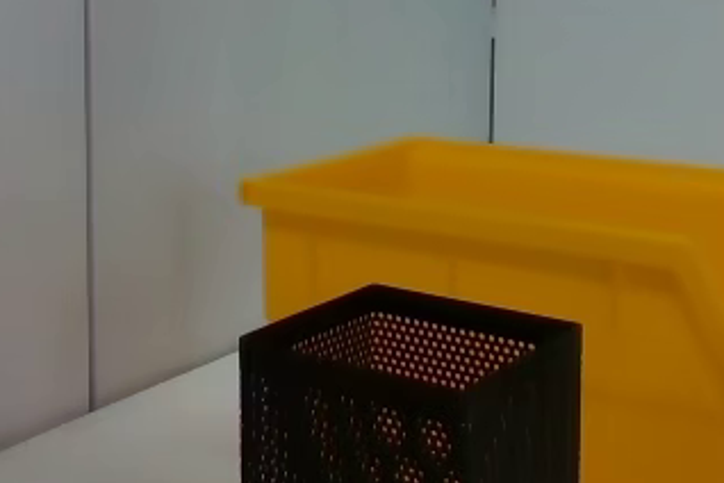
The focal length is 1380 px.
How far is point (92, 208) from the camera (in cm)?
62.8
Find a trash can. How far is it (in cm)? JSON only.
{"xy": [586, 285], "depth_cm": 48.0}
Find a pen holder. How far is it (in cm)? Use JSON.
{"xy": [408, 475], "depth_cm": 35.6}
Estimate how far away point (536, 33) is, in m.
0.941
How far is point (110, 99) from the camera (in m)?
0.629
